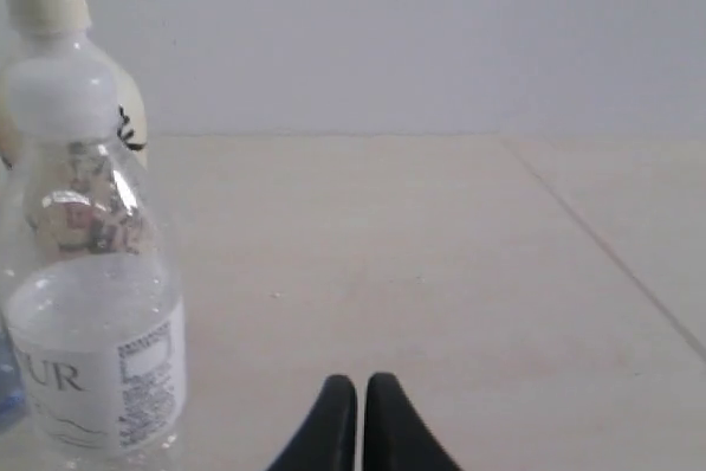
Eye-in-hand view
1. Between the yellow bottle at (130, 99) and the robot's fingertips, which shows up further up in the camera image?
the yellow bottle at (130, 99)
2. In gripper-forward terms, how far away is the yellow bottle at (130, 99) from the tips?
180 millimeters
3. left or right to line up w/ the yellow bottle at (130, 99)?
left
